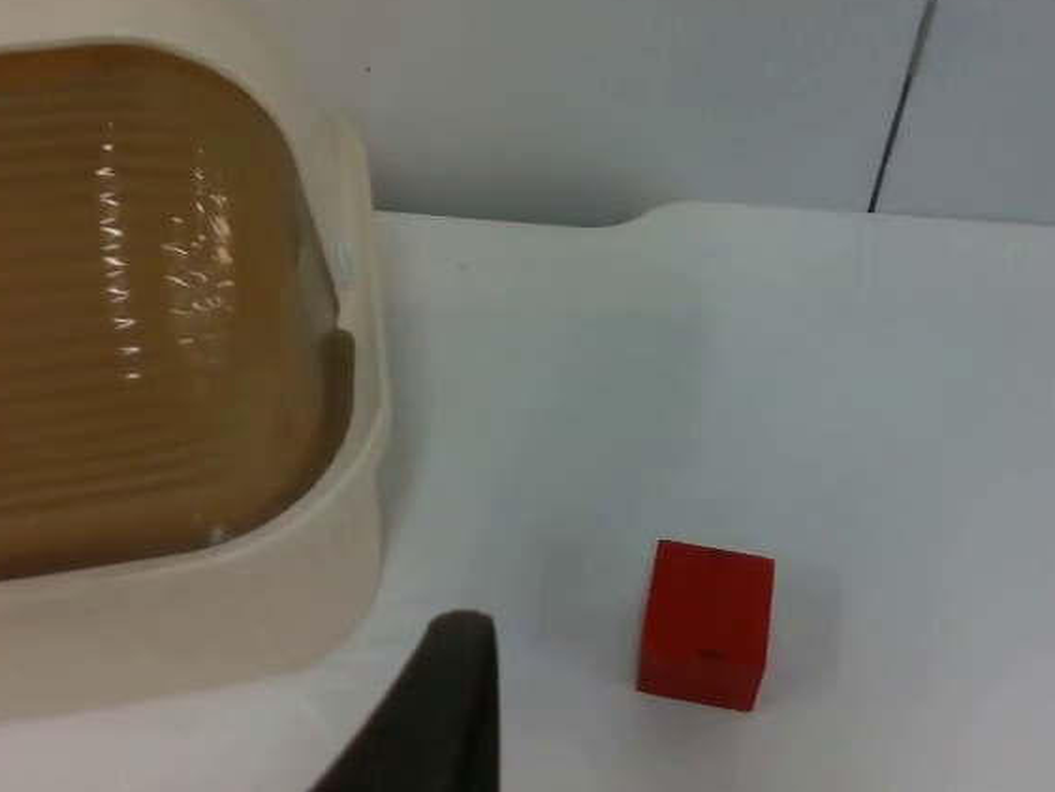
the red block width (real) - 49mm.
